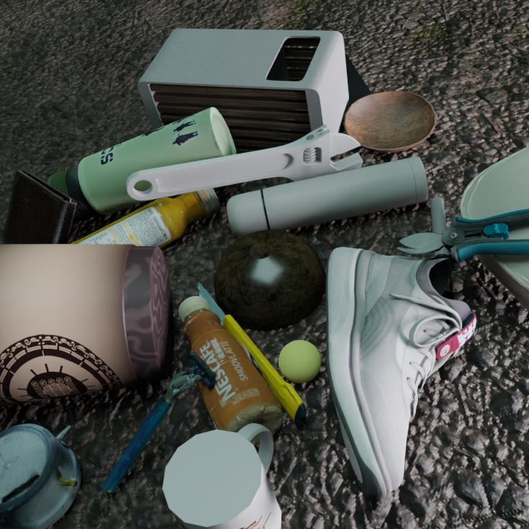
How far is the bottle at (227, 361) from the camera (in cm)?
63.4
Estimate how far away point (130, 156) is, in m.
0.777
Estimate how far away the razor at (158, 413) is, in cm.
59.3
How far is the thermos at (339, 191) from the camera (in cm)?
76.7
